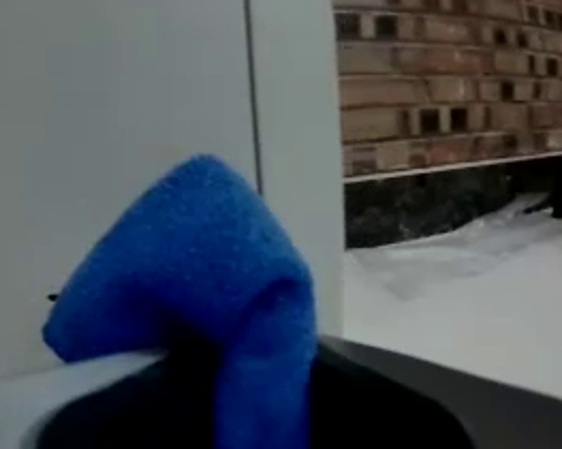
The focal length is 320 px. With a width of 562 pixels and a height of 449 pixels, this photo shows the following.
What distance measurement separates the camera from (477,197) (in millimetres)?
628

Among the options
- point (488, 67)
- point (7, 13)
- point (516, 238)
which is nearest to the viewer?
point (7, 13)

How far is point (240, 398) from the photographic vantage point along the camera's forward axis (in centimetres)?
8.7

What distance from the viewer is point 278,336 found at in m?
0.08

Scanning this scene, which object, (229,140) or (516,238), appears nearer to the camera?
(229,140)

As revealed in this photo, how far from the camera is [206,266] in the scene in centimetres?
8.0

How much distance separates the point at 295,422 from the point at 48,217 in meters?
0.11

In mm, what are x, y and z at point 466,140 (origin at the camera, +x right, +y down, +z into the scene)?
(386, -164, 604)

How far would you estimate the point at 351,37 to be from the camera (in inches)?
20.13

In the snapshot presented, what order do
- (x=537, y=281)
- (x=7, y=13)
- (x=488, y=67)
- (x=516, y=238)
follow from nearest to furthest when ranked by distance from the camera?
(x=7, y=13), (x=537, y=281), (x=516, y=238), (x=488, y=67)

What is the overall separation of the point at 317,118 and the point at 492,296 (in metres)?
0.39

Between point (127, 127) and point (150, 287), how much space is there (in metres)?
0.06

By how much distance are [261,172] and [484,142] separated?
0.69 m

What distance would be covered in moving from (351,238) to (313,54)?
507mm

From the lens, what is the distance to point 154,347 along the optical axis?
86mm

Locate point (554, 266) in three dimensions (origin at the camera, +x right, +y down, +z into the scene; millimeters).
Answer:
(415, 76, 419)

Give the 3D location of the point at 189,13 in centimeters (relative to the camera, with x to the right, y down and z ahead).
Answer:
(-3.0, -7.0, 9.1)

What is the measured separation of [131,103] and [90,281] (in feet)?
0.19

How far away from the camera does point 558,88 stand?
2.070ft

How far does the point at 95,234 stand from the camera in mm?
106

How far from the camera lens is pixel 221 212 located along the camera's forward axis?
85 millimetres

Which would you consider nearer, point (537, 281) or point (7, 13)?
point (7, 13)

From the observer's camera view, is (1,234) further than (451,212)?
No
